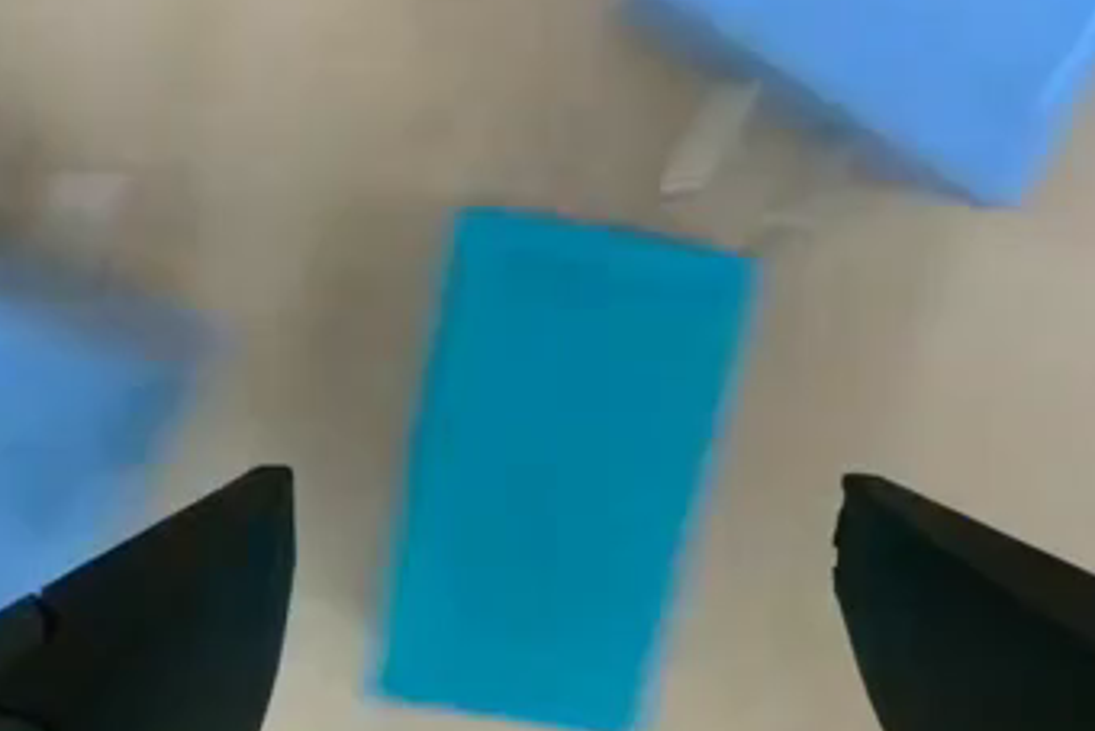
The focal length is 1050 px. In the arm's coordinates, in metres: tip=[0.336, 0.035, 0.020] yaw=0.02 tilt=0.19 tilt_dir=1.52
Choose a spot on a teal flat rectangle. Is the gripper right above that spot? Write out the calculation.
Teal flat rectangle: at (558, 468)
Where the gripper would land: (551, 484)
Error right in the image ≈ 0.001 m
Error up in the image ≈ 0.002 m
Image right, in the arm's axes = (cos(yaw), sin(yaw)) = (cos(0.02), sin(0.02)) = (1.000, 0.020)
Image up, in the arm's axes = (-sin(yaw), cos(yaw)) = (-0.020, 1.000)
Move = error right × image right + error up × image up = 0.001 × (1.000, 0.020) + 0.002 × (-0.020, 1.000) = (0.001, 0.002) m
Goal = tip + move = (0.336, 0.035) + (0.001, 0.002) = (0.337, 0.037) m
Length of the move = √(0.001² + 0.002²) = 0.002 m
Lined up (within 0.02 m)? 0.002 < 0.02, so yes
